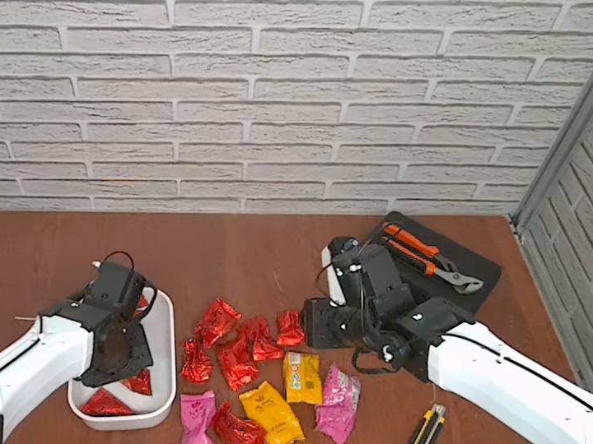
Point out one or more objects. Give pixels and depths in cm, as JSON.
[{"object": "red tea bag held", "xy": [195, 367], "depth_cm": 97.9}, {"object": "red tea bag in box", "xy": [217, 320], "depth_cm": 103.6}, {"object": "red tea bag box", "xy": [235, 358], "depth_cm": 98.7}, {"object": "red tea bag under fingers", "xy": [256, 331], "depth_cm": 102.1}, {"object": "small red tea bag", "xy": [247, 438], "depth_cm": 89.2}, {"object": "black plastic tool case", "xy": [470, 264], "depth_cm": 108.0}]
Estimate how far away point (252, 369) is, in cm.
97.6
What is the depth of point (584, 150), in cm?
108.5
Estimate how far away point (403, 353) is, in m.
0.612
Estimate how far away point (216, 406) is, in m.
0.923
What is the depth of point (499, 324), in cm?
107.3
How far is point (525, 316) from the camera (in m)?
1.085
